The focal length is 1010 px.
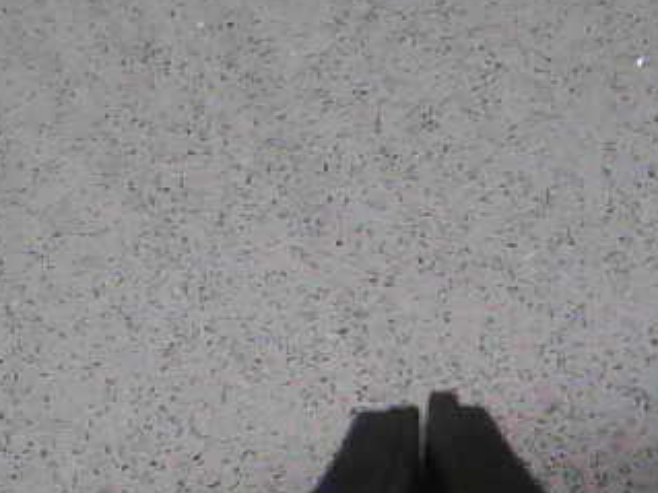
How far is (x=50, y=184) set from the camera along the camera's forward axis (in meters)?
0.431

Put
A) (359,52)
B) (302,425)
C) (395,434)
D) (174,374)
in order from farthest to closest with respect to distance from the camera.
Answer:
(359,52)
(174,374)
(302,425)
(395,434)

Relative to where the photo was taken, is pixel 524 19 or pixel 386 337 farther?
pixel 524 19

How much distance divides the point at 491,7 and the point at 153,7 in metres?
0.154

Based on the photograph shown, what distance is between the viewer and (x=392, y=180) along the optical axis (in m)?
0.380

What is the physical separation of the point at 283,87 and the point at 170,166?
0.183 ft

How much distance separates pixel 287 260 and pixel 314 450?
0.242ft

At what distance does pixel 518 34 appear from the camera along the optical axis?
0.392 meters

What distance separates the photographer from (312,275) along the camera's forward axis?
1.226 ft

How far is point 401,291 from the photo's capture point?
35.9 cm

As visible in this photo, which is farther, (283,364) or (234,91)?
(234,91)

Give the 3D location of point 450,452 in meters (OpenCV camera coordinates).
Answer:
(0.013, 0.022, 0.108)

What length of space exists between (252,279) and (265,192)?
3.7 centimetres

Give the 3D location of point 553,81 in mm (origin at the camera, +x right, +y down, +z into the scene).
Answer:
(85, -63, 378)

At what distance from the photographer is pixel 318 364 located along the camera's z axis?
35.7cm

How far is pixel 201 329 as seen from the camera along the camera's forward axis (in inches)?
14.91

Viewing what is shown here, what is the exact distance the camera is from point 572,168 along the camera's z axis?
359 millimetres

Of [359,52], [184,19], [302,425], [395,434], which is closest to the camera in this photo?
[395,434]

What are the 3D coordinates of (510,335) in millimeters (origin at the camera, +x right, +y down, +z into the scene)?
(61, 30, 339)

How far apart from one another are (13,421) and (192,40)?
17.3 centimetres

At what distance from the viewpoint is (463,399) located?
334 mm

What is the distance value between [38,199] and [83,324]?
0.214 feet

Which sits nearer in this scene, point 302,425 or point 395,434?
point 395,434
